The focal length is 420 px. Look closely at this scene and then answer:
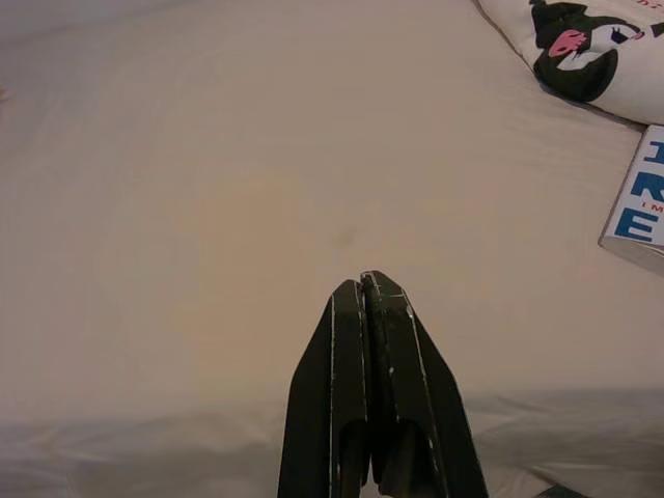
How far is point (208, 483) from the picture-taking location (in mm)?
322

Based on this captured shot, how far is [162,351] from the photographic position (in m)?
0.337

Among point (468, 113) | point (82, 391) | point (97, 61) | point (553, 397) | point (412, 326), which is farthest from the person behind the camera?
point (97, 61)

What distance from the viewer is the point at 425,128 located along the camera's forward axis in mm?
461

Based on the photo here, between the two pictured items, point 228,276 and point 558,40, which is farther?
point 558,40

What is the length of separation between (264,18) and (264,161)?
0.452 metres

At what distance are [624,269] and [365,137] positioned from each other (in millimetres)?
271

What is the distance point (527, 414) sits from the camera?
28.8 centimetres

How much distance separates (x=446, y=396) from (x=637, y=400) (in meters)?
0.285

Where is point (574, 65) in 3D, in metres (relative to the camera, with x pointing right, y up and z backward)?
(0.246, 0.190, -0.443)

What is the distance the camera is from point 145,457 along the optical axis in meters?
0.322

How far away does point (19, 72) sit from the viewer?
0.812m

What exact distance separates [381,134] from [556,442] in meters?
0.326

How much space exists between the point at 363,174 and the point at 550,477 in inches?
12.15

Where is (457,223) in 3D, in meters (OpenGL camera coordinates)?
(0.103, 0.021, -0.368)

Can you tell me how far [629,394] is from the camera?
27.9cm

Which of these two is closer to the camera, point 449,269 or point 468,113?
point 449,269

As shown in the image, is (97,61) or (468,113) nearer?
(468,113)

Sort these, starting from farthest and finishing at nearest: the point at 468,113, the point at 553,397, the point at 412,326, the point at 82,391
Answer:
the point at 468,113, the point at 82,391, the point at 553,397, the point at 412,326

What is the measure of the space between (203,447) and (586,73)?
0.497 m

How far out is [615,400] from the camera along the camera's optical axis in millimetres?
280

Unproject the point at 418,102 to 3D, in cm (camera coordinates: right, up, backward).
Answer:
(9.4, 16.9, -49.4)

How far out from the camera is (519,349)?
29.6 cm
